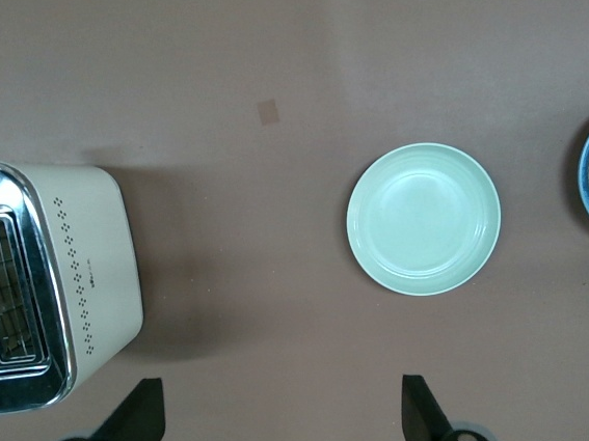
Compute the distance along the gripper's forward axis from the finger tips to the pale green plate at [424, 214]. Report lengths in centimetres. Format: JSON
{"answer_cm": 37.9}
Would you say the pale green plate is left or right of the gripper? Format: JSON
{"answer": "right"}
in gripper frame, up/down to the pale green plate? Report lengths in centimetres. Format: JSON Use signs: + is down.
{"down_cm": -5.5}
